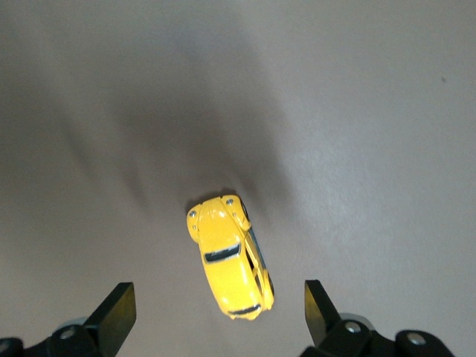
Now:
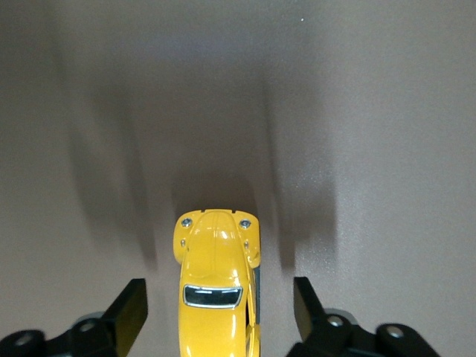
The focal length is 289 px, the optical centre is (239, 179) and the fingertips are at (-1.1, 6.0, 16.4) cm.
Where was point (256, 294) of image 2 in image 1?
[256, 249]
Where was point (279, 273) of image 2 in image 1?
[264, 229]
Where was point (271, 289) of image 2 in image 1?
[263, 241]
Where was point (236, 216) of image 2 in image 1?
[223, 199]
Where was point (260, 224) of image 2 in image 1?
[241, 199]
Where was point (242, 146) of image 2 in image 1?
[214, 153]
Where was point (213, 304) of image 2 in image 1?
[224, 257]
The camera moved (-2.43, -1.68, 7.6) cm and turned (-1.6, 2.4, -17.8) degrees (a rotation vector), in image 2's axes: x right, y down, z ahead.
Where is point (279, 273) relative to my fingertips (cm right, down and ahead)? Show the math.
Same point in image 1: (264, 229)
Lens distortion: small
Corrected for the turn = (264, 229) rotated by (1.6, -2.4, 17.8) degrees = (237, 224)
Parallax in y = 224 − 273 = -49 px
Pixels from centre = 224 − 179 = 45 px
Depth = (focal length × move down − pixels from centre × move ahead) / parallax = (289 × (-1.68) − 45 × 7.6) / (-49) = (-485.52 − 342) / (-49) = -827.52 / (-49) = 16.9 cm
Right of the camera = (x − centre x) × depth / focal length = (279 − 239) × 16.9 / 289 = 2.3 cm
Down from the camera = (y − centre y) × depth / focal length = (273 − 179) × 16.9 / 289 = 5.5 cm
Offset = (right, down, depth) − fingertips = (2.3, 5.5, 16.9) − (-1.1, 6.0, 16.4) = (3.4, -0.5, 0.5) cm
If I closed now, would that point be between the fingertips? maybe
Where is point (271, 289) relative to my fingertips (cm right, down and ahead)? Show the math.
Same point in image 1: (263, 241)
Lens distortion: small
Corrected for the turn = (263, 241) rotated by (1.6, -2.4, 17.8) degrees = (232, 235)
Parallax in y = 235 − 289 = -54 px
Pixels from centre = 235 − 179 = 56 px
Depth = (focal length × move down − pixels from centre × move ahead) / parallax = (289 × (-1.68) − 56 × 7.6) / (-54) = (-485.52 − 425.6) / (-54) = -911.12 / (-54) = 16.9 cm
Right of the camera = (x − centre x) × depth / focal length = (271 − 239) × 16.9 / 289 = 1.9 cm
Down from the camera = (y − centre y) × depth / focal length = (289 − 179) × 16.9 / 289 = 6.4 cm
Offset = (right, down, depth) − fingertips = (1.9, 6.4, 16.9) − (-1.1, 6.0, 16.4) = (3.0, 0.4, 0.5) cm
If I closed now, would that point be between the fingertips? maybe
